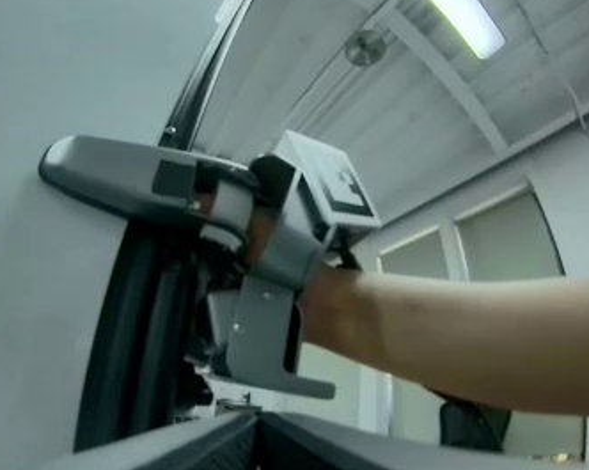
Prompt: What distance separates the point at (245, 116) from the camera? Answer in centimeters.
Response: 177.5cm

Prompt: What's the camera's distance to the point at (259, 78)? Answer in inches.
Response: 60.9in

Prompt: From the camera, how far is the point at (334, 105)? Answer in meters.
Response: 1.736m

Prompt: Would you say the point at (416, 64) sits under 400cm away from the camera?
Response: yep

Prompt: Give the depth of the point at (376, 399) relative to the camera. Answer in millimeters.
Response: 1992mm

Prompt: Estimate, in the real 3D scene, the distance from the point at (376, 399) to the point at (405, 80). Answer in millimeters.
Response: 2336mm

